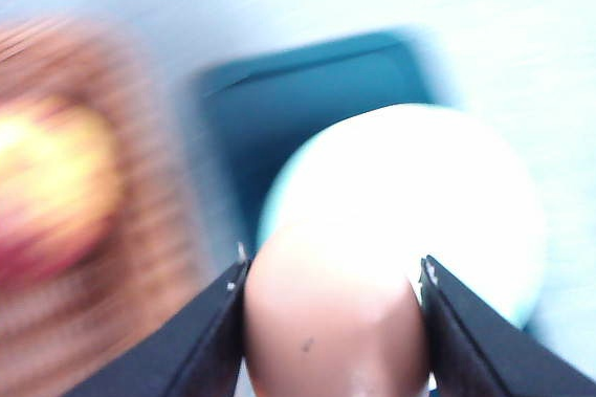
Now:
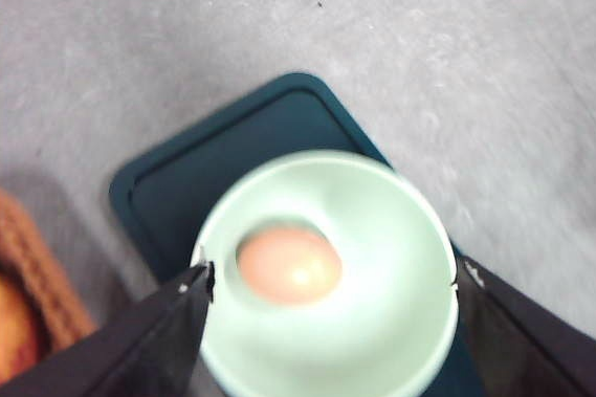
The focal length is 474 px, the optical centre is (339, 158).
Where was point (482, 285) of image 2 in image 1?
on the gripper
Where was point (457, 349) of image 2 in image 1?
hidden
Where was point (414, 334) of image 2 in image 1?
hidden
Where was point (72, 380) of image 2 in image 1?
on the gripper
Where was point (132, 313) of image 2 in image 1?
on the gripper
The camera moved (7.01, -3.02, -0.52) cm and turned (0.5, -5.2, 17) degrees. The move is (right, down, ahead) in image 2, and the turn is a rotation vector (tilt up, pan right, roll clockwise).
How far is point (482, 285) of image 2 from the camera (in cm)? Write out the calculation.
Same point in image 1: it moves with the camera, so can't triangulate
Depth by eye ≈ 10.9 cm
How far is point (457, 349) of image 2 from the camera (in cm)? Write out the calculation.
Same point in image 1: hidden, so can't triangulate
Depth by eye ≈ 29.3 cm
